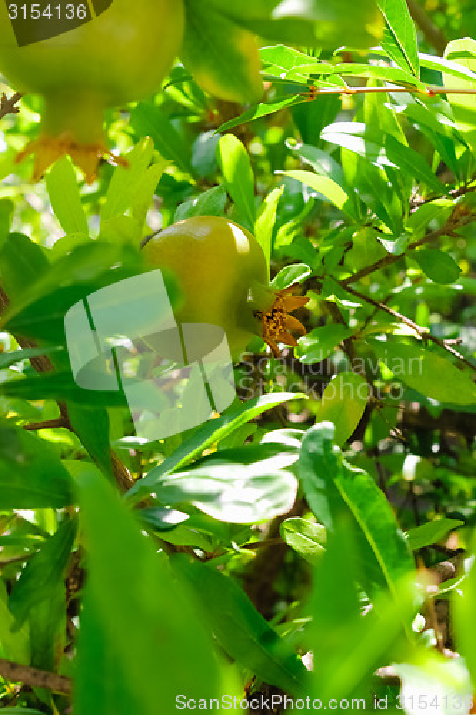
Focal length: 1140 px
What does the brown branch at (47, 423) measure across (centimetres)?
0.4 centimetres.
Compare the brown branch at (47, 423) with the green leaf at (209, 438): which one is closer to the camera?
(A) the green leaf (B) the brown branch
A
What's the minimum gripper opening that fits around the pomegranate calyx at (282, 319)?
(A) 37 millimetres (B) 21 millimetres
A
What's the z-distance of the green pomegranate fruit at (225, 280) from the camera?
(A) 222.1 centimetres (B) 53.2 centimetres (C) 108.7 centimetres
B
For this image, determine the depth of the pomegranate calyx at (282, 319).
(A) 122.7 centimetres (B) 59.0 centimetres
B
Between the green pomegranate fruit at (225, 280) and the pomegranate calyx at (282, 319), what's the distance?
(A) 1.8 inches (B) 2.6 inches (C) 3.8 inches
B
